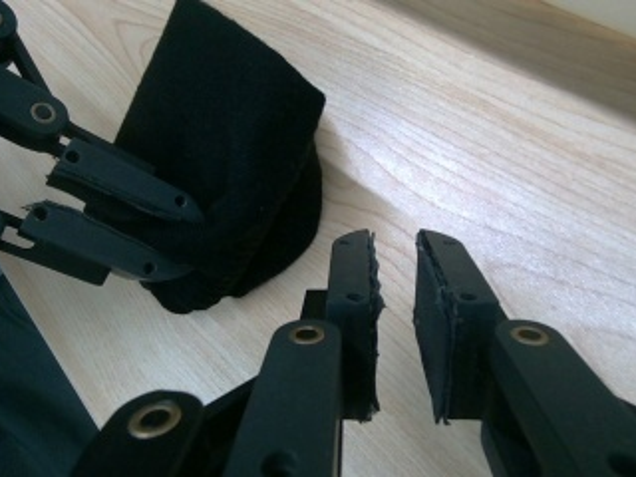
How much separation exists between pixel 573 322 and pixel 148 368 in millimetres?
146

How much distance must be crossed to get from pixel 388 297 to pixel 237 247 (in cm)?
4.9

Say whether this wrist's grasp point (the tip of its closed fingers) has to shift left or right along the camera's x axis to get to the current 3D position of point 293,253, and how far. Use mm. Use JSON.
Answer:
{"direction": "left", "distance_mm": 27}

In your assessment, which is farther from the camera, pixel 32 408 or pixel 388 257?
pixel 32 408

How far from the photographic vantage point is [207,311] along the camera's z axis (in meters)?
0.162

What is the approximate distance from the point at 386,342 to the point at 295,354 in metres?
0.073

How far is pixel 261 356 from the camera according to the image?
148 millimetres

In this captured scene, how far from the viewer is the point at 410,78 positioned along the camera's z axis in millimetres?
152

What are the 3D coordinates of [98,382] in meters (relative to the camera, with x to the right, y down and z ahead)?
(-0.084, 0.056, 0.175)

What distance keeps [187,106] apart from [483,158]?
0.092 meters

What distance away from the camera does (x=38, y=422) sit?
264 mm

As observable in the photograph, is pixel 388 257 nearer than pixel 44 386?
Yes

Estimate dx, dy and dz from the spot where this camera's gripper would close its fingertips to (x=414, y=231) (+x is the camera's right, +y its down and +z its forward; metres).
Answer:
(0.012, -0.009, 0.026)

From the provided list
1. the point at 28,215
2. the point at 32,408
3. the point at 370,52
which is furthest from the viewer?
the point at 32,408

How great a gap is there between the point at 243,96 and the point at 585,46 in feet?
0.351

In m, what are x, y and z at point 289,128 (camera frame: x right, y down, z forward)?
(-0.008, -0.033, 0.130)

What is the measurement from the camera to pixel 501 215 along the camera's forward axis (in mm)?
126

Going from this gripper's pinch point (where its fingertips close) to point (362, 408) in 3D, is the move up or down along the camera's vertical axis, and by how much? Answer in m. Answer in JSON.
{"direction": "down", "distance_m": 0.024}

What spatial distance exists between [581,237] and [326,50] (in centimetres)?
11.7

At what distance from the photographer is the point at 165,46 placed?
13.5cm

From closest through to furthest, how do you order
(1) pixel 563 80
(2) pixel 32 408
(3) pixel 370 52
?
(1) pixel 563 80
(3) pixel 370 52
(2) pixel 32 408

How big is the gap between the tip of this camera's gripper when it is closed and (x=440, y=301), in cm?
3.6

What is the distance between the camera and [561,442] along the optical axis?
4.4cm

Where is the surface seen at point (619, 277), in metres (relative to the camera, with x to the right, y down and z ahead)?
(0.081, 0.010, 0.109)

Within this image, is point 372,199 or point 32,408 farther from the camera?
point 32,408

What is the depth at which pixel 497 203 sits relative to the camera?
128mm

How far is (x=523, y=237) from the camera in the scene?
4.80 inches
